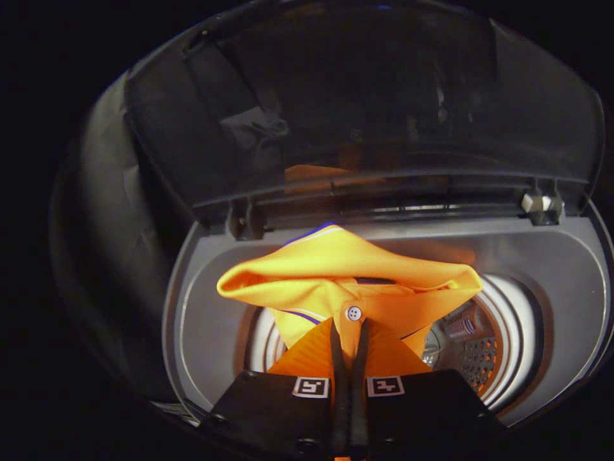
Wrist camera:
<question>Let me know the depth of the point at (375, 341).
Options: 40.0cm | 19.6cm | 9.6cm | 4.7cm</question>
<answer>9.6cm</answer>
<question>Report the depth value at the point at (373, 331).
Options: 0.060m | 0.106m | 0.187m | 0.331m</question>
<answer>0.106m</answer>
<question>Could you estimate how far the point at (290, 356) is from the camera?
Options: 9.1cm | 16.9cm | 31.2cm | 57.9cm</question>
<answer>9.1cm</answer>
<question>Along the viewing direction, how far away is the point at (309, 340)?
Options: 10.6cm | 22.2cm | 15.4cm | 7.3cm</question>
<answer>10.6cm</answer>
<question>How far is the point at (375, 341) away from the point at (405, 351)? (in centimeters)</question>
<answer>1.9cm</answer>
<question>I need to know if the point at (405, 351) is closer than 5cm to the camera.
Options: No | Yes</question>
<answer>No</answer>
